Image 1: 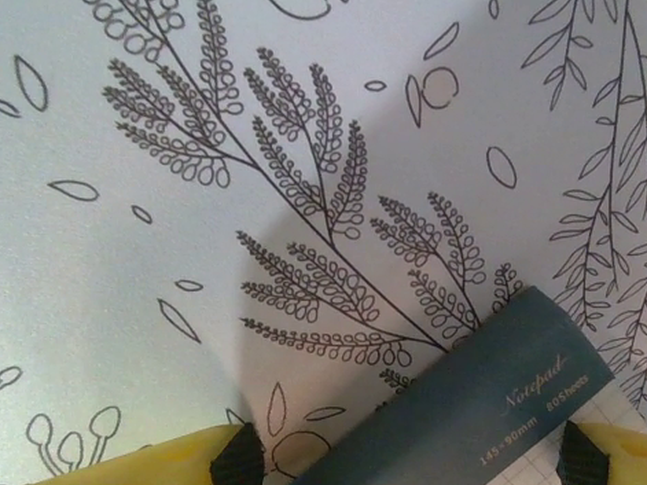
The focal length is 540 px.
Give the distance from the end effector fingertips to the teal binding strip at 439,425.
10 millimetres
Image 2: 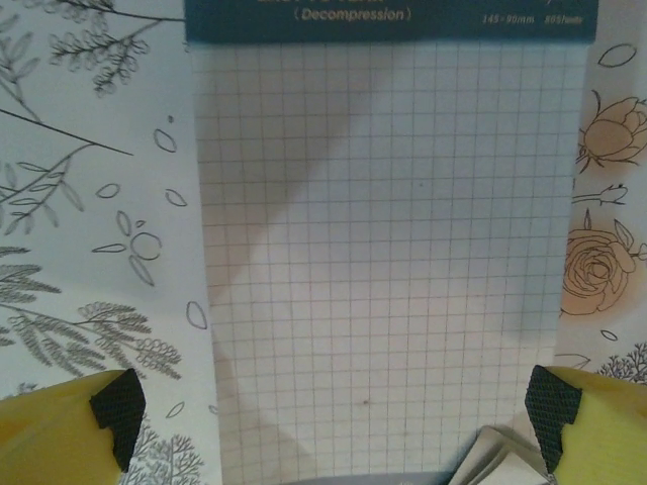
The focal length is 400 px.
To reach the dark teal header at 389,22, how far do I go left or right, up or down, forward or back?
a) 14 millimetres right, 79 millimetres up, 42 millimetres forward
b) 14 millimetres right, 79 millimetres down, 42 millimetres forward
a
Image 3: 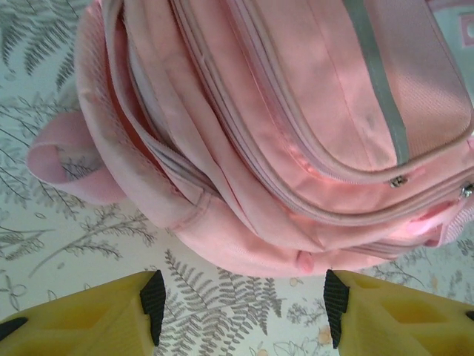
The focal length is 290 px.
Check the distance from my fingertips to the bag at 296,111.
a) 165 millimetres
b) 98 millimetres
b
